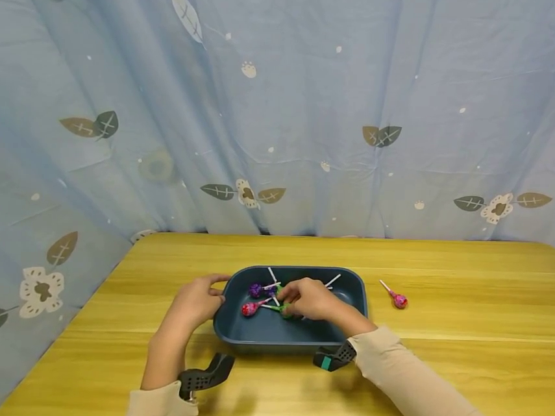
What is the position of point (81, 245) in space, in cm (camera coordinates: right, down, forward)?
(-34.4, 7.4, 62.9)

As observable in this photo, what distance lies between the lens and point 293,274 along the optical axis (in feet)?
1.915

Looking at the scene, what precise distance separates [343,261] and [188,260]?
1.110 feet

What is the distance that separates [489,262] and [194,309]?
23.62 inches

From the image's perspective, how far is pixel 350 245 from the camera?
709 millimetres

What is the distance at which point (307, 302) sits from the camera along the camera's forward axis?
0.478 m

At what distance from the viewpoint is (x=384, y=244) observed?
27.45 inches

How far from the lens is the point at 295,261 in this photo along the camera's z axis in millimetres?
680

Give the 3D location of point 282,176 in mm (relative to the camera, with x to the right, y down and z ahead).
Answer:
(12, -72, 647)

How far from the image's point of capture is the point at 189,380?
0.390 m

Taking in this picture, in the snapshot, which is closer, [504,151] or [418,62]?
[418,62]

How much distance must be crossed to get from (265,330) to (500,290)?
0.470 metres

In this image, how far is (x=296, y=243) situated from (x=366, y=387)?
1.193ft

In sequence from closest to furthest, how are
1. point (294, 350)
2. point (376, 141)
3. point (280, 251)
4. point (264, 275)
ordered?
1. point (294, 350)
2. point (376, 141)
3. point (264, 275)
4. point (280, 251)

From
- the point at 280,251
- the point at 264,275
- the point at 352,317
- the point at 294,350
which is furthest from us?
the point at 280,251

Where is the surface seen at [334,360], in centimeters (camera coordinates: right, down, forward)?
(7.5, 22.2, 39.6)

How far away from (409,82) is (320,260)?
428 mm

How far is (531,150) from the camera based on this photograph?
53.6cm

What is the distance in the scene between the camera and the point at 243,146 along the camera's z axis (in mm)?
614

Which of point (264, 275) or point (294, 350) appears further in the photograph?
point (264, 275)

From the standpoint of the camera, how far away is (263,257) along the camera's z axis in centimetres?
70.6

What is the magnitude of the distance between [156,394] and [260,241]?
40.9 centimetres

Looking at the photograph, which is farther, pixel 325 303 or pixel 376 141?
pixel 376 141
